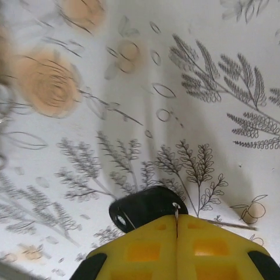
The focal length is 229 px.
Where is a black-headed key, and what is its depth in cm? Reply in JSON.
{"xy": [144, 209], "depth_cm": 11.2}
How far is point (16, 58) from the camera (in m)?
0.104
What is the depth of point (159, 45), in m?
0.099
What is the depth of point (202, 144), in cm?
11.0
